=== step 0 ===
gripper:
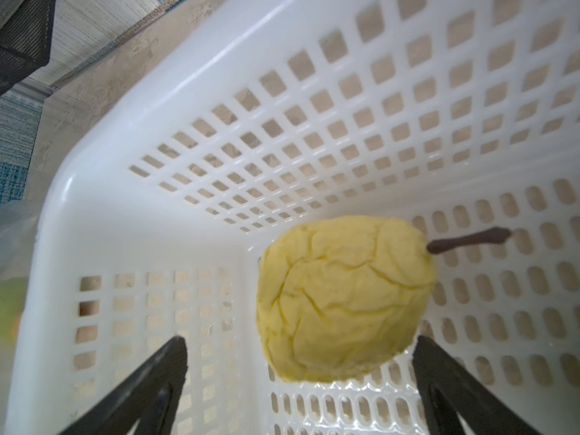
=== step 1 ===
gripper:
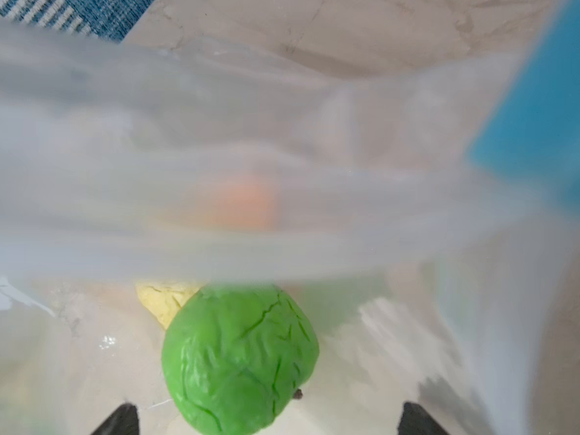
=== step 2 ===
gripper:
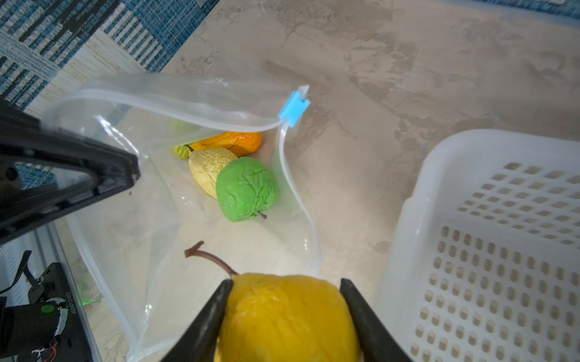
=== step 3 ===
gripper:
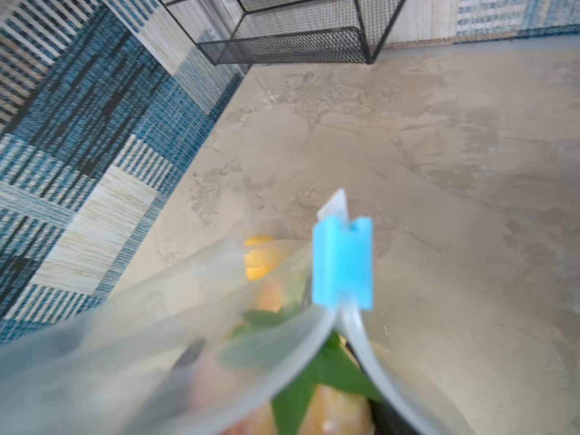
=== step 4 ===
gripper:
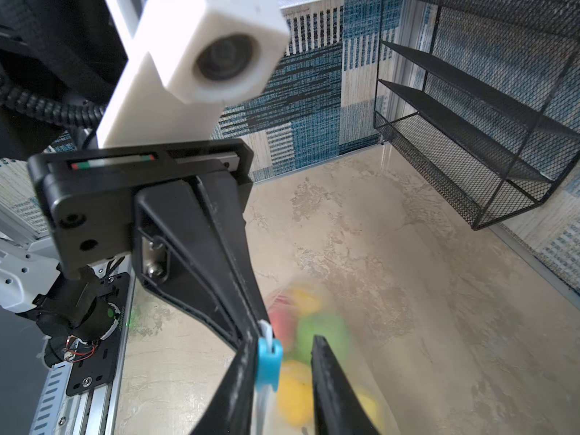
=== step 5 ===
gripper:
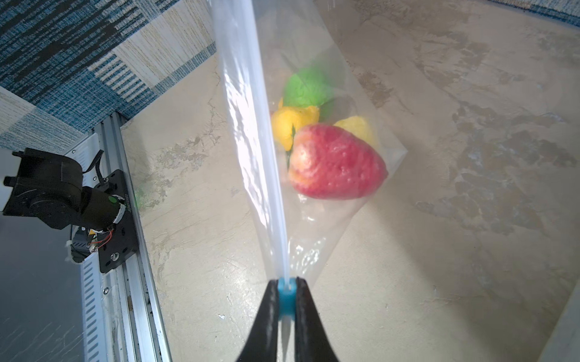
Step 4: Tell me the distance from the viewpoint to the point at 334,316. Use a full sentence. From where the picture was taken, the point at 334,316 is about 414 millimeters away.
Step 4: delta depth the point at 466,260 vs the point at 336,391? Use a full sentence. The range offset of the point at 466,260 beyond the point at 336,391 is 380 millimeters.
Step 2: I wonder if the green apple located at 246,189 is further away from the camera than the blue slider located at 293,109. yep
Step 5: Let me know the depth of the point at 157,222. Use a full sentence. Measured from the camera, the point at 157,222 is 364 millimeters away.
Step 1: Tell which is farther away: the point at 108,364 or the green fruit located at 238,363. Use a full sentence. From the camera's viewpoint, the farther of the point at 108,364 and the green fruit located at 238,363 is the point at 108,364.
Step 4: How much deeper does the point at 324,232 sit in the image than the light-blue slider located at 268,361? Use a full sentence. The point at 324,232 is farther from the camera than the light-blue slider located at 268,361 by 434 millimeters.
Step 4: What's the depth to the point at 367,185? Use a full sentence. The point at 367,185 appears at a camera distance of 598 millimeters.
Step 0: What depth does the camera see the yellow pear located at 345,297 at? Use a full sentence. The yellow pear located at 345,297 appears at a camera distance of 87 millimeters.
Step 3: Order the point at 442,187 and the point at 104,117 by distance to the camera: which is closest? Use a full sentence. Between the point at 442,187 and the point at 104,117, the lens is nearest to the point at 442,187.
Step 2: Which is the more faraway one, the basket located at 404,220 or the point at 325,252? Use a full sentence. Looking at the basket located at 404,220 and the point at 325,252, the one further back is the point at 325,252.
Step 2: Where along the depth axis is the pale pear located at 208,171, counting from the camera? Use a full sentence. The z-distance from the camera to the pale pear located at 208,171 is 257 millimeters.
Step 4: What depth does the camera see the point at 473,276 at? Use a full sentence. From the lens, the point at 473,276 is about 429 millimeters away.
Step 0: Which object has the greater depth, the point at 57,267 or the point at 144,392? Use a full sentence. Depth comparison of the point at 57,267 and the point at 144,392: the farther is the point at 57,267.
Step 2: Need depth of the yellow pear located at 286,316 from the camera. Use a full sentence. The range from the camera to the yellow pear located at 286,316 is 65 millimeters.
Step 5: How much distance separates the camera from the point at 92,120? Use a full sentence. Measured from the camera, the point at 92,120 is 547 millimeters away.
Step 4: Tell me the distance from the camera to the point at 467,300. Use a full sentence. The point at 467,300 appears at a camera distance of 405 millimeters.
